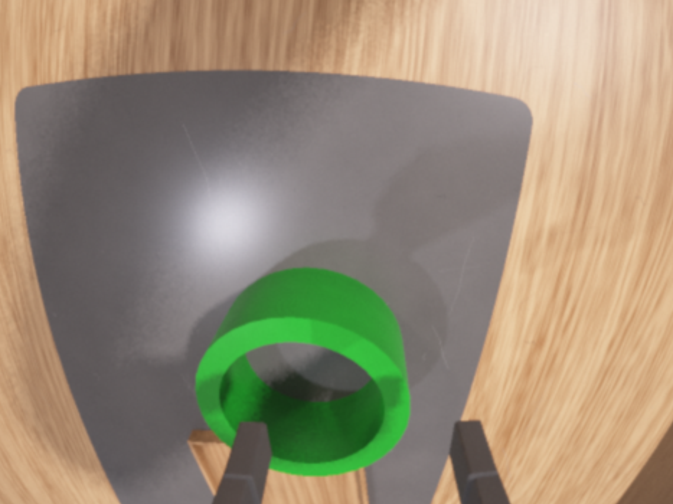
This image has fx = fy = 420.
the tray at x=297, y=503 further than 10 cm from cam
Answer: yes
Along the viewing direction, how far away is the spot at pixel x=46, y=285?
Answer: 22.1 cm
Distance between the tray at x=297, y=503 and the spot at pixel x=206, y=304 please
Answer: 17.5 cm
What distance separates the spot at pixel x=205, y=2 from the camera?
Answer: 16.1 cm
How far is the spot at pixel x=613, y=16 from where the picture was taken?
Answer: 14.7 cm
